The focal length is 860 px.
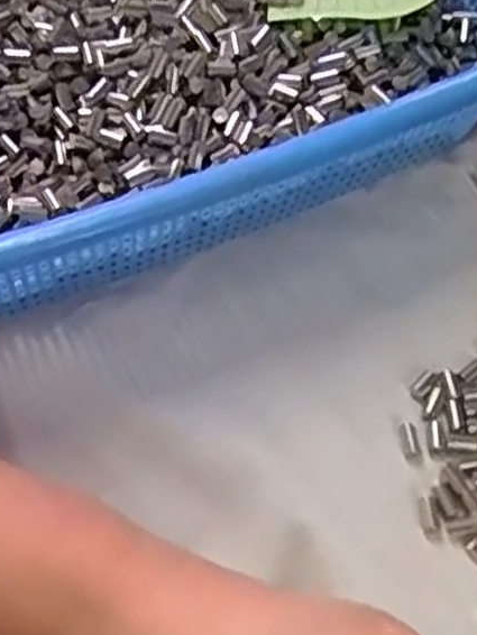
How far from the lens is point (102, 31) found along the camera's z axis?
32.7 centimetres

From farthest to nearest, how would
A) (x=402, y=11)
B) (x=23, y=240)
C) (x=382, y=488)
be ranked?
(x=402, y=11)
(x=382, y=488)
(x=23, y=240)

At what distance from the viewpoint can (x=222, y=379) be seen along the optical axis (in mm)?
308

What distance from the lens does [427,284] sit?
0.331m

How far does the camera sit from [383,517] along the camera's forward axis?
293 millimetres

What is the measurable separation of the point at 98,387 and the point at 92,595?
3.77 inches

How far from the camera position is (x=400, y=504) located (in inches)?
11.62

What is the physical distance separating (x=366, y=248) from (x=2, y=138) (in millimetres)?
144

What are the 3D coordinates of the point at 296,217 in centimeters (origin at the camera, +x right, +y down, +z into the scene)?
(2.2, -3.9, 33.7)

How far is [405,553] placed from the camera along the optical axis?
11.34 inches

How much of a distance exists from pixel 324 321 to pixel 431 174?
0.275 ft

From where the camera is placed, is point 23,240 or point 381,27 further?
point 381,27

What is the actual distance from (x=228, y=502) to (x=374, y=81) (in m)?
0.168

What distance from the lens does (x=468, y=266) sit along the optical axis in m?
0.336

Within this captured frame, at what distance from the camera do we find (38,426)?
294mm

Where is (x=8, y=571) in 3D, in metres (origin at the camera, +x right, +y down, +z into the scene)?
(-0.058, 0.064, 0.216)

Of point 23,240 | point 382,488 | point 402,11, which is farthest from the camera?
point 402,11

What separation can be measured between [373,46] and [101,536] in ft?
0.722

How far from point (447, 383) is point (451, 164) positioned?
0.324ft

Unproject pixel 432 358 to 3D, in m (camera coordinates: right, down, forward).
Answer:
(0.070, 0.014, 0.316)

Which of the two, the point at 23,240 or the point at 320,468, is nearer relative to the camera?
the point at 23,240

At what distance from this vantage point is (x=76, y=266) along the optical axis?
29.3 centimetres

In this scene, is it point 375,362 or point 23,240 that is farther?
point 375,362
